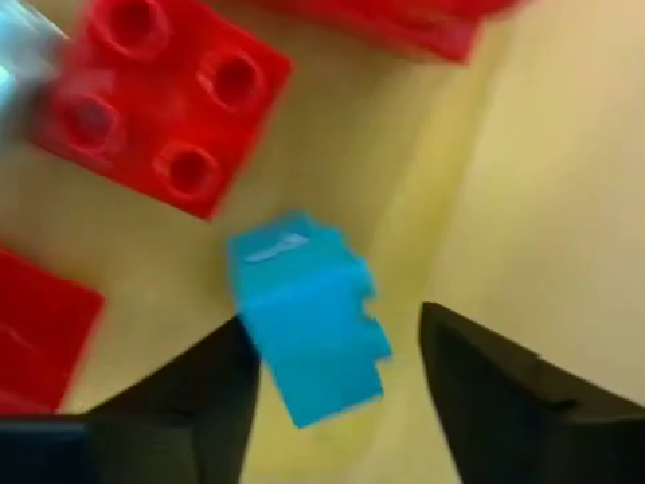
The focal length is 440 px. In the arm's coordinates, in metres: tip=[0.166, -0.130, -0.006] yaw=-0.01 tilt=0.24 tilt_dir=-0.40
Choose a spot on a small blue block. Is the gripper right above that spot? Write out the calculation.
Small blue block: pixel (309, 323)
Going straight down, the gripper lands at: (342, 322)
Error right in the image ≈ -0.014 m
Error up in the image ≈ 0.018 m
Image right, in the arm's axes = (cos(yaw), sin(yaw)) = (cos(-0.01), sin(-0.01)) = (1.000, -0.010)
Image up, in the arm's axes = (-sin(yaw), cos(yaw)) = (0.010, 1.000)
Move = error right × image right + error up × image up = -0.014 × (1.000, -0.010) + 0.018 × (0.010, 1.000) = (-0.014, 0.018) m
Goal = tip + move = (0.166, -0.130) + (-0.014, 0.018) = (0.152, -0.112) m
Distance to move = √((-0.014)² + 0.018²) = 0.023 m
Lined up (within 0.02 m)? 0.023 ≥ 0.02, so no
